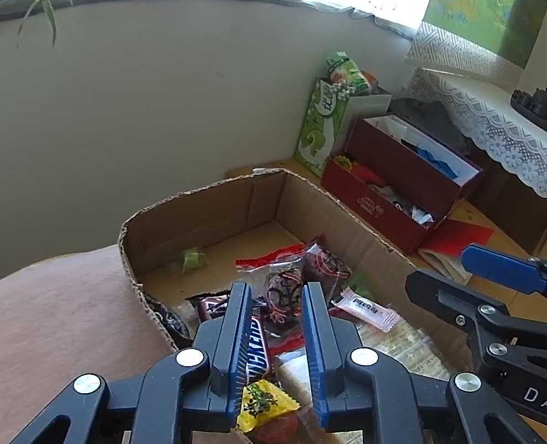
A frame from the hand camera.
Find how much deeper the red round sweet located at (278, 427) is than pixel (494, 364) in this image. [inches]
My estimate is 3.4 inches.
What distance separates pixel (399, 22) from the camera? [inches]
32.2 inches.
quick check: pixel (162, 189) or pixel (35, 109) closer to cam?
That would be pixel (35, 109).
Is the separation between pixel (479, 193) and the camera under 30 inches?
No.
distance camera pixel (380, 107)
[inches]
33.0 inches.
What distance separates pixel (430, 67) from the camera? [inches]
38.8 inches from the camera.
What is the true 3D distance from pixel (399, 22) to the red round sweet located at (278, 427)? [inches]
The distance is about 40.0 inches.
For the log: distance between pixel (494, 364) and pixel (430, 67)? [inches]
Straight line: 45.7 inches.
